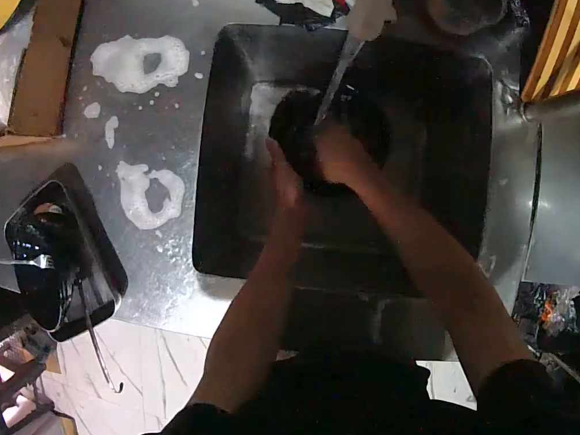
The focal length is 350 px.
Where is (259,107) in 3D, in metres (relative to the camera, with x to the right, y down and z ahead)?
(-0.073, -0.271, 0.833)

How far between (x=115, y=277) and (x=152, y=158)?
0.679 feet

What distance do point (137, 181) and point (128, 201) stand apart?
37 millimetres

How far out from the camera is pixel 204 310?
0.540m

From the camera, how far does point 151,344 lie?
1.402 meters

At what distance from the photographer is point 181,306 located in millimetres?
539

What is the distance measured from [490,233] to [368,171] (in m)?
0.230

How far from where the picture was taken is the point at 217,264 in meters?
0.832

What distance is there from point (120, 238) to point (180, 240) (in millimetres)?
111

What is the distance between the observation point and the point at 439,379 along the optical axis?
51.8 cm

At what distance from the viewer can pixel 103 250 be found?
52.7cm

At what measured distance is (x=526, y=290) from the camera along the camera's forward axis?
83.0 cm

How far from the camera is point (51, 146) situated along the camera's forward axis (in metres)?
0.525

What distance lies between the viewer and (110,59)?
502mm

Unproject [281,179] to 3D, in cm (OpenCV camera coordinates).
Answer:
(-1.2, -5.6, 52.3)

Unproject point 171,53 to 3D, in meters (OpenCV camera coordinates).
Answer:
(-0.188, -0.265, 0.498)
